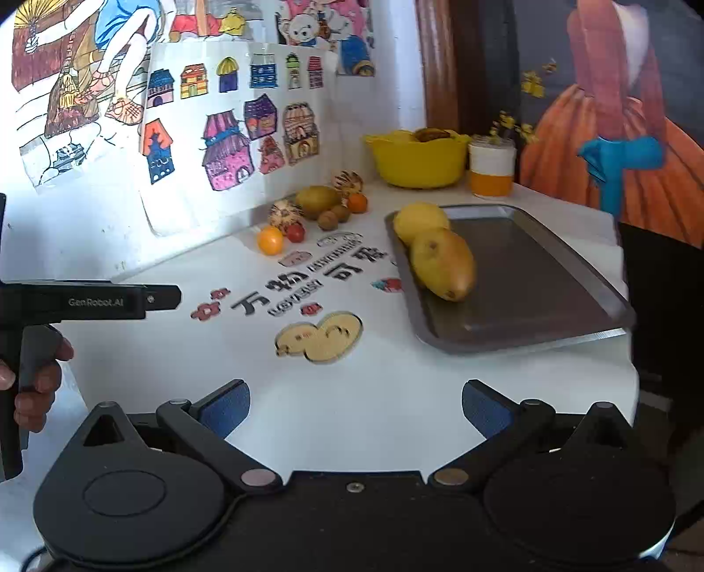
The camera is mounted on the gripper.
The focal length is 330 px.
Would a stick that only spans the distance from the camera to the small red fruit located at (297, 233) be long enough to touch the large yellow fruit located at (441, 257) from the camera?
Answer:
Yes
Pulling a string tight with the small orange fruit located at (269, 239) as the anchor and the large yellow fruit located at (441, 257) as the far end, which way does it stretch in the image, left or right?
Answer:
Right
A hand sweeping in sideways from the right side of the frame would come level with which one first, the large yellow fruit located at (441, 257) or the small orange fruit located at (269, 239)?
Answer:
The large yellow fruit
